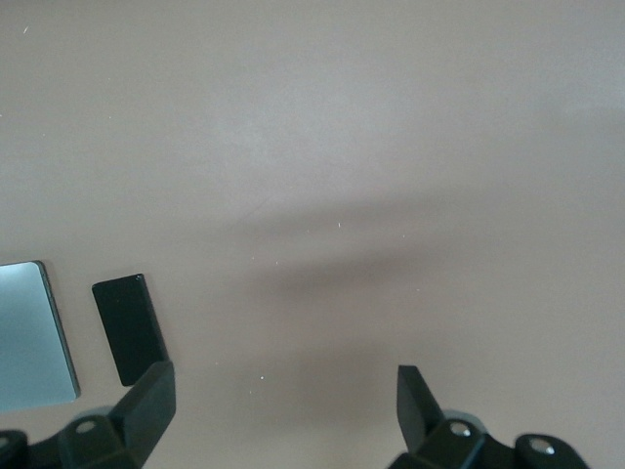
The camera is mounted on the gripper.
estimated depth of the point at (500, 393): 22 inches.
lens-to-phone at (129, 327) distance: 21 inches.
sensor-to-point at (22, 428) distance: 22 inches.
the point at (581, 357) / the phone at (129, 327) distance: 26 inches.
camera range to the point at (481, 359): 22 inches.
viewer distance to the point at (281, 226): 20 inches.
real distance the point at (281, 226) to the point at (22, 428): 20 inches.
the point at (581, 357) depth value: 22 inches.
